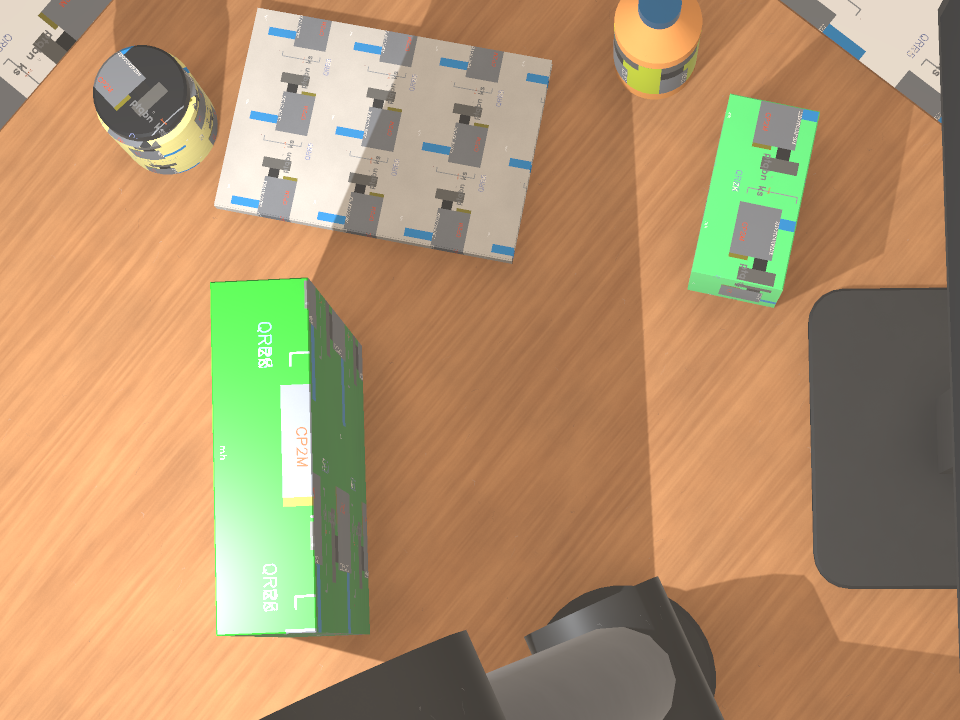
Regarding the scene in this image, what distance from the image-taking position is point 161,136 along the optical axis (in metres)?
1.44

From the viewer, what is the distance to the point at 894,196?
58.94 inches

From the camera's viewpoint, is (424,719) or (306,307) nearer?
(424,719)

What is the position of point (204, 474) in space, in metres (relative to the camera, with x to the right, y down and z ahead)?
(-0.205, 0.085, 1.498)

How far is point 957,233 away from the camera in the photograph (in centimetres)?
131.7

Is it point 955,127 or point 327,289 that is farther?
point 327,289

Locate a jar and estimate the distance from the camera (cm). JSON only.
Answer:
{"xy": [155, 109], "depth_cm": 142.6}

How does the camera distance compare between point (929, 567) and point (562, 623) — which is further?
point (929, 567)

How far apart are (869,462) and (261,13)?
56.8 centimetres

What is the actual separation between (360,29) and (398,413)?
0.29m

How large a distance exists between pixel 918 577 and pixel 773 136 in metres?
0.33

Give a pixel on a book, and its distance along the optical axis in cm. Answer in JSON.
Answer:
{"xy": [384, 135], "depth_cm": 151.4}

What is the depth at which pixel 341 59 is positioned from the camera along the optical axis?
60.02 inches

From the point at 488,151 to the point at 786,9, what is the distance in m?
0.25

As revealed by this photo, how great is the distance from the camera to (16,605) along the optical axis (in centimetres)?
149.2

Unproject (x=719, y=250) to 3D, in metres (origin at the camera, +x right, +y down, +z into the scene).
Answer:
(0.170, -0.078, 1.422)

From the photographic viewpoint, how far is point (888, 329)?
58.01 inches

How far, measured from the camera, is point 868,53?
7.642 ft

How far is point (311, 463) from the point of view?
47.50 inches
